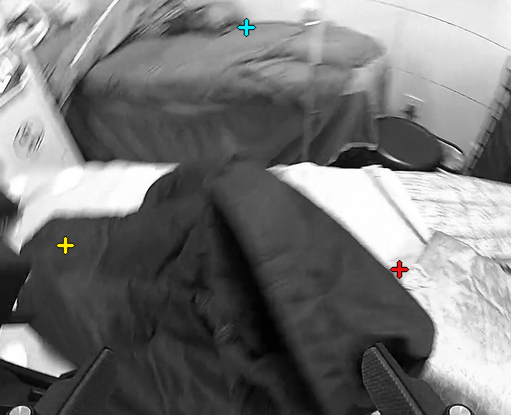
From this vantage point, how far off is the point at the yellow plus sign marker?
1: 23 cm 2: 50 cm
2: 50 cm

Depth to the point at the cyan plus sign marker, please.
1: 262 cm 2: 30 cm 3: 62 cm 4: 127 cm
4: 127 cm

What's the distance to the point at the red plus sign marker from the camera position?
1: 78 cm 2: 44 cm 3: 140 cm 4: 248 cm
2: 44 cm

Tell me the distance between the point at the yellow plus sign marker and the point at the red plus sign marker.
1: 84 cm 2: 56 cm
2: 56 cm

